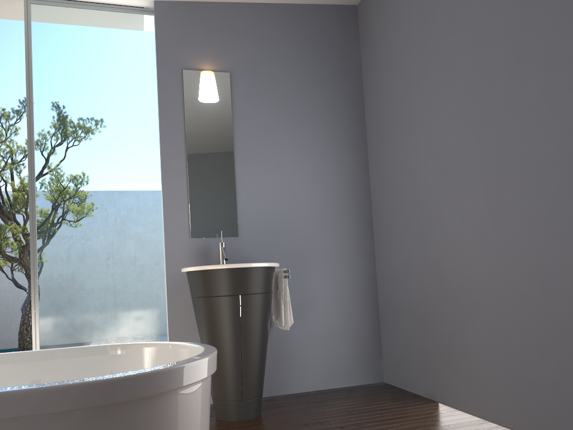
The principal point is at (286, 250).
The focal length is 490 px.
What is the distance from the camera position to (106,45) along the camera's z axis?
369cm

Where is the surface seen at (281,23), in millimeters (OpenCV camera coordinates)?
(-43, -1829, 3978)

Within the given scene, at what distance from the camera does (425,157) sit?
10.8 ft

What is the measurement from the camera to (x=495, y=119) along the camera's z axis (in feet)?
8.69

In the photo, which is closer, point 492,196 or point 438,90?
point 492,196

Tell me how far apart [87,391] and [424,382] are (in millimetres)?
2730

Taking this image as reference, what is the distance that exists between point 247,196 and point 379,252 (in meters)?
1.15

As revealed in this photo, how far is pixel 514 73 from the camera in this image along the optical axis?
98.5 inches

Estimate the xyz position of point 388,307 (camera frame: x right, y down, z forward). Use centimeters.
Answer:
(79, 44, 387)

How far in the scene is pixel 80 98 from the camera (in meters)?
3.60

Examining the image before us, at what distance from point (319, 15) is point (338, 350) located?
273 centimetres

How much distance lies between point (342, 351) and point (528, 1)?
261 cm

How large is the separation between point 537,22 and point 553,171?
718mm

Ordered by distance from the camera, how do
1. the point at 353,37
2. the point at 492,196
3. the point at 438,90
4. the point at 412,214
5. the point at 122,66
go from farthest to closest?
the point at 353,37, the point at 122,66, the point at 412,214, the point at 438,90, the point at 492,196

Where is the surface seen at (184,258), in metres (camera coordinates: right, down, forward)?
(-0.74, 0.05, 3.61)

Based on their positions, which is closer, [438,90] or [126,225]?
[438,90]

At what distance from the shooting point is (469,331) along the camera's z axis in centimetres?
293

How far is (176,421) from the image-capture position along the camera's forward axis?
1335mm

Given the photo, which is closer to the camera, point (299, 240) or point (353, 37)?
point (299, 240)

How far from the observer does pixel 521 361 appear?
99.6 inches

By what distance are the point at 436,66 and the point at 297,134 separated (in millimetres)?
1200

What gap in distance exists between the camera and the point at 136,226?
3.65 meters

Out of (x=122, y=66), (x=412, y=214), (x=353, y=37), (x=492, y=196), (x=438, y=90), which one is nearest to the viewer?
(x=492, y=196)
